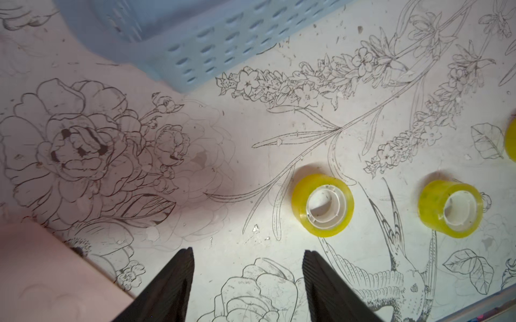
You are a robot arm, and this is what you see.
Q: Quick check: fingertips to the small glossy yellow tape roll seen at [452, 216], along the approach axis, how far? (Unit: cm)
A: 7.0 centimetres
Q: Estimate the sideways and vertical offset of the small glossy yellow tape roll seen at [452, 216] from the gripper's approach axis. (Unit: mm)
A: Right by 198 millimetres and down by 39 millimetres
